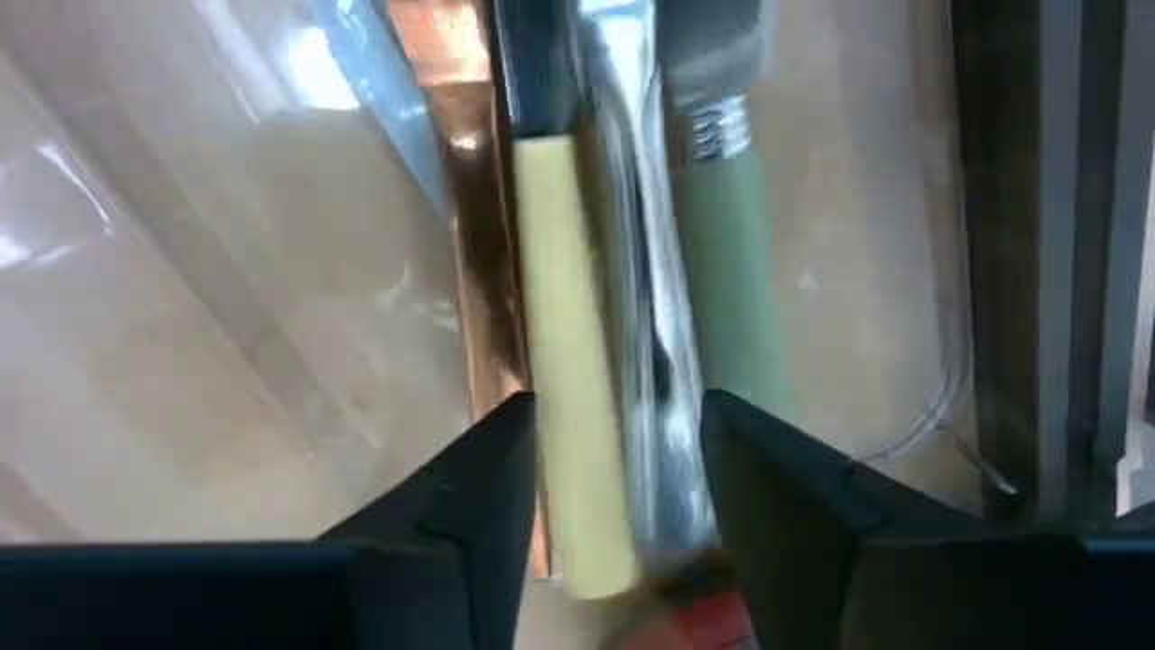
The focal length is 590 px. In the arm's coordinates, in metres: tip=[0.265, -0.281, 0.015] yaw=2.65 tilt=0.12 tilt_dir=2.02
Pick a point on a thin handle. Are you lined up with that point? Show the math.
Thin handle: pixel (580, 434)
Where the gripper would land: (630, 418)
Offset right in the picture ~ -0.009 m
Offset up in the picture ~ -0.002 m
Picture right, in the arm's axes = (cos(yaw), sin(yaw)) = (cos(2.65), sin(2.65)) = (-0.882, 0.472)
Picture up, in the arm's axes = (-sin(yaw), cos(yaw)) = (-0.472, -0.882)
Move = offset right * picture right + offset up * picture up = -0.009 * (-0.882, 0.472) + (-0.002) * (-0.472, -0.882) = (0.009, -0.002) m
Goal = tip + move = (0.265, -0.281) + (0.009, -0.002) = (0.274, -0.283) m
Length of the move = sqrt(0.009**2 + (-0.002)**2) = 0.009 m
Lined up (within 0.02 m)? 0.009 < 0.02, so yes
